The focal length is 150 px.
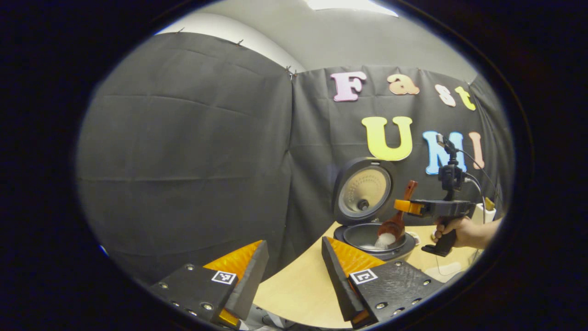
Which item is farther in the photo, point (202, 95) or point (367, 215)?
point (202, 95)

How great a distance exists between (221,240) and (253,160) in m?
0.55

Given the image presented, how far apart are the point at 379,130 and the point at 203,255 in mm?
1357

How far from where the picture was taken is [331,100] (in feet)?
3.39

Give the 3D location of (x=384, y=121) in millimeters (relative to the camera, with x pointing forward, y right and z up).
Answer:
(825, 622, 356)

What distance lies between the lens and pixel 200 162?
0.59 m

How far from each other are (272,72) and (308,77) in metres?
0.36

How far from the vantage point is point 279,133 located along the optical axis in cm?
102.9

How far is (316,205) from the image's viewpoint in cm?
99.9

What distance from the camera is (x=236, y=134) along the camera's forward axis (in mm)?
752

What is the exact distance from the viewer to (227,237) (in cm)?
64.9

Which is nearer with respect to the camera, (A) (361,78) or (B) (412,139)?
(B) (412,139)

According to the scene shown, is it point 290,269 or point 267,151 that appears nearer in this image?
point 290,269

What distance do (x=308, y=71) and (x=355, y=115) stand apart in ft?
2.51

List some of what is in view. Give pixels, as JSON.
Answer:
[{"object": "tabletop", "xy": [298, 289]}, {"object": "rice cooker", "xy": [375, 239]}]

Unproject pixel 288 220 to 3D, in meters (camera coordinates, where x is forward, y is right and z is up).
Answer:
(1.078, -0.043, -0.472)

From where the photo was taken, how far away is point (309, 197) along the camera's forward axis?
3.349 feet

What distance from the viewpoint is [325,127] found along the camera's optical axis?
1029 mm
